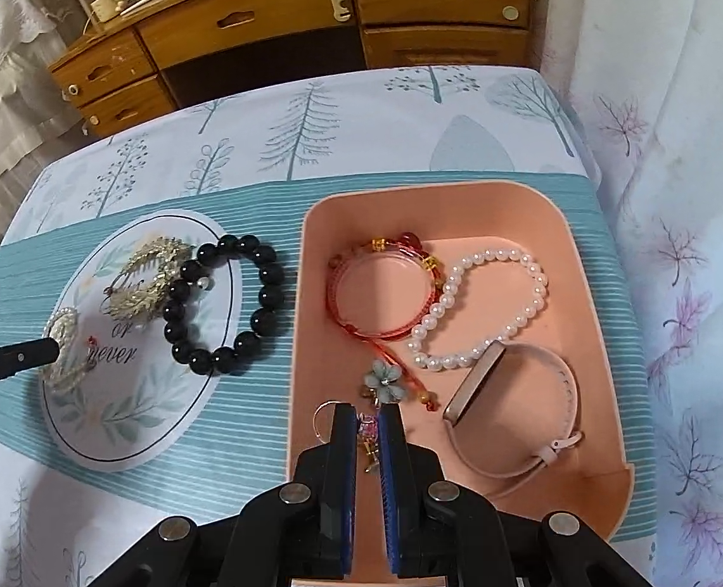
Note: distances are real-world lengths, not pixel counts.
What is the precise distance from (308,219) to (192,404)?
124mm

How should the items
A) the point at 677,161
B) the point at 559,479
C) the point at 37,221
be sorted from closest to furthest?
the point at 559,479
the point at 677,161
the point at 37,221

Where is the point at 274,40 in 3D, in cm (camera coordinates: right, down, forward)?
(-18.7, -55.2, 69.7)

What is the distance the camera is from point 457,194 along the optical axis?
194 millimetres

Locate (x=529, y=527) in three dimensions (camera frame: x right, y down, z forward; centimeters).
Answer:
(3.6, 4.9, 6.6)

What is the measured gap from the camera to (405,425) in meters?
0.178

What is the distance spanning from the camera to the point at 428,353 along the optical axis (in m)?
0.195

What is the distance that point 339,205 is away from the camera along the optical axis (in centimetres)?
20.1

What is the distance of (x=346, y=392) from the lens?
18.8 centimetres

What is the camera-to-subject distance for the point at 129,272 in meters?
0.266

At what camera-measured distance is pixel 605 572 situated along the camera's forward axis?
4.7 cm

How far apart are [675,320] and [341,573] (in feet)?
1.617

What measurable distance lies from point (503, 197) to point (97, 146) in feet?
1.626

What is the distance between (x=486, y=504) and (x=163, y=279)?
0.240 m

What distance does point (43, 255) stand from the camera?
0.315 metres

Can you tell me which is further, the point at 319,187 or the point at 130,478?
the point at 319,187

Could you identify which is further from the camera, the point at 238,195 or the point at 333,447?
the point at 238,195

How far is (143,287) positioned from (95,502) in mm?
157

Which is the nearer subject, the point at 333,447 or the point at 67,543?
the point at 333,447

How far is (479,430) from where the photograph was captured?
171mm

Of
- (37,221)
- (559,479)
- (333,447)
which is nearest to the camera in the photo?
(333,447)

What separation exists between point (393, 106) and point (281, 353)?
0.745 ft

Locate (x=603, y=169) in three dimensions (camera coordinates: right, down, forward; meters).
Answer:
(0.373, -0.200, 0.495)
